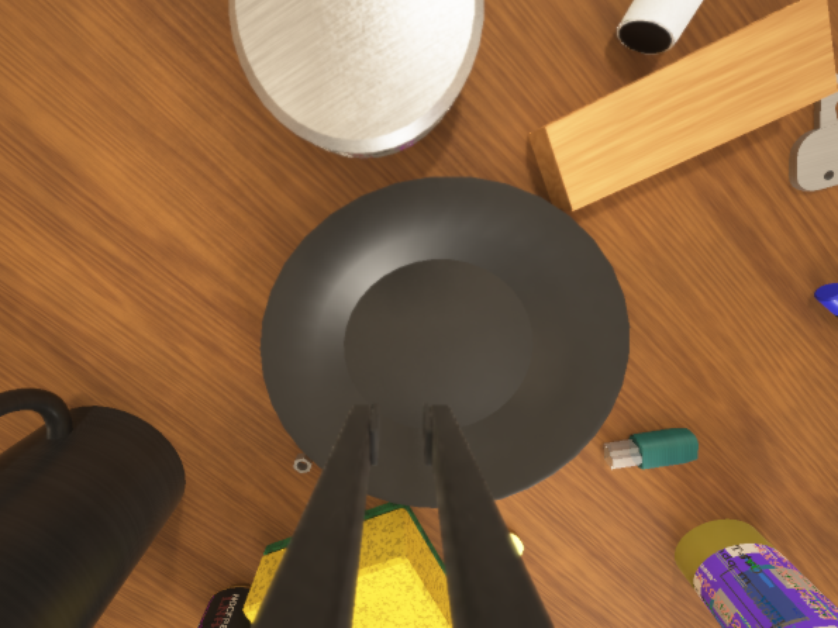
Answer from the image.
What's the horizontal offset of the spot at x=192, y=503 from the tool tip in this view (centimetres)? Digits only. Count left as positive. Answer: 13.0
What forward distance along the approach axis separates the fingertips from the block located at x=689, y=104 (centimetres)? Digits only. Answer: 4.6
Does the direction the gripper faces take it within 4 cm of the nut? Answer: no
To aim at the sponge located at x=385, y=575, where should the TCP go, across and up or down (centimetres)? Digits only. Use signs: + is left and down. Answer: 0.7, 11.9
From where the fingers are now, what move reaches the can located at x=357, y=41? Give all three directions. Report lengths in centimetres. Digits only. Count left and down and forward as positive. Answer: 1.5, -11.9, 2.9
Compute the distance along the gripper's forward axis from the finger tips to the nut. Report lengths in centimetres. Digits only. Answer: 8.0
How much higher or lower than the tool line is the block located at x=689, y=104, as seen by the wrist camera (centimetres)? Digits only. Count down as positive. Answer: -10.3
